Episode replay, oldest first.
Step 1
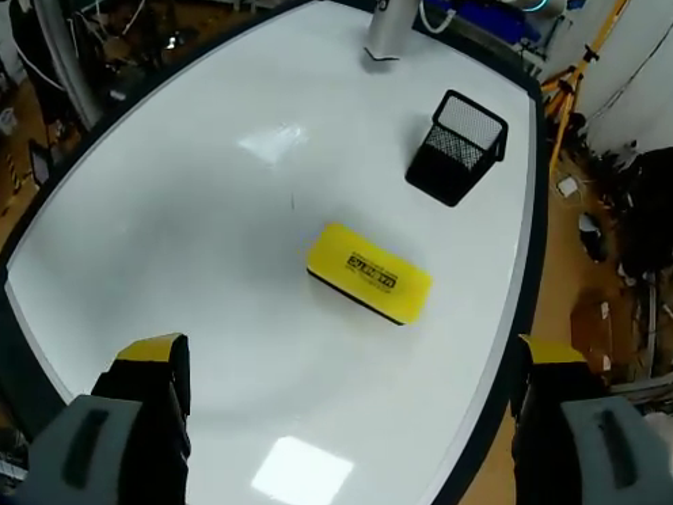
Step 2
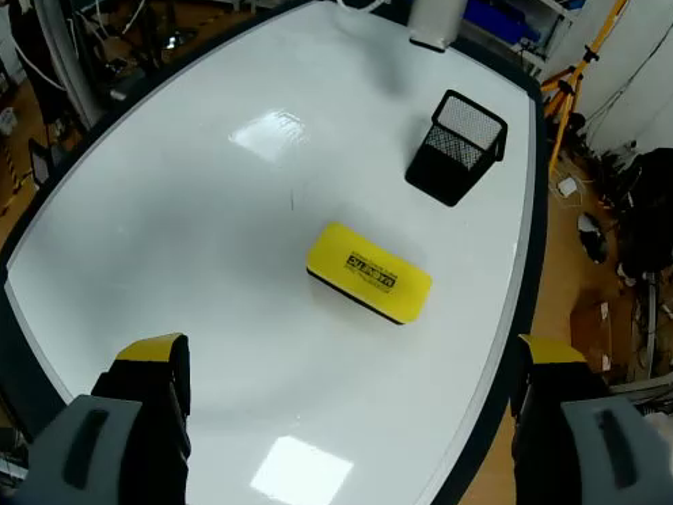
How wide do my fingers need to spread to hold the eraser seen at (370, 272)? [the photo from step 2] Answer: Close to 51 millimetres.
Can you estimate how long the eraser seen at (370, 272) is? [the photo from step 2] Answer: About 111 millimetres.
